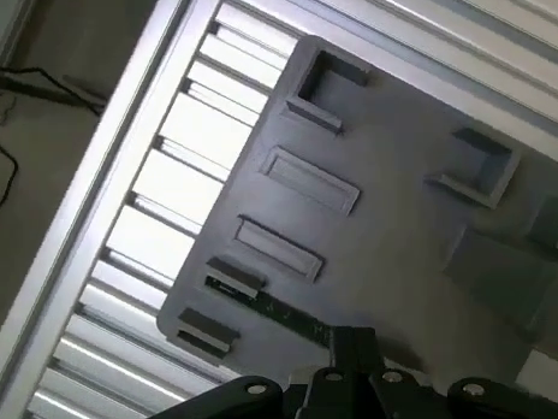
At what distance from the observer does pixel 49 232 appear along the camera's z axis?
313 millimetres

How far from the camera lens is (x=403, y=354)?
292mm

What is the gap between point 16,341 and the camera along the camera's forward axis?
320 millimetres

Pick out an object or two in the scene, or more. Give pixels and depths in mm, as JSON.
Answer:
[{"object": "grey fixture plate", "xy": [414, 202], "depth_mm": 283}]

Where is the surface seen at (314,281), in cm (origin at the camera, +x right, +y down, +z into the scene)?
(2.2, 4.4, 29.3)

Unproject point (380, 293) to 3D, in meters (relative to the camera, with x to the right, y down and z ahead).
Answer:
(0.063, 0.051, 0.290)

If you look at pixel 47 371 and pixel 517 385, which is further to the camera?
pixel 47 371

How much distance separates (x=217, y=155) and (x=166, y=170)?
0.110 feet

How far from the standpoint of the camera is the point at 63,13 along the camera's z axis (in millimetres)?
1135

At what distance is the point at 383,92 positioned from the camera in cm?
28.2

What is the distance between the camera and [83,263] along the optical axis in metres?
0.31

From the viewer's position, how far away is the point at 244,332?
0.30 m

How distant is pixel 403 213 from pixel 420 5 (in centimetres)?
12.9

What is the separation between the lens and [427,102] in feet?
0.92

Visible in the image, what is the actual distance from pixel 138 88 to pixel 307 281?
15.9cm

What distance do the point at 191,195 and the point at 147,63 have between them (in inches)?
3.43

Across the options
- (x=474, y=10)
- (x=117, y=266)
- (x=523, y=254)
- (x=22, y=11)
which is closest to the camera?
(x=523, y=254)

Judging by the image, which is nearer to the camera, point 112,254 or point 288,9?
point 288,9
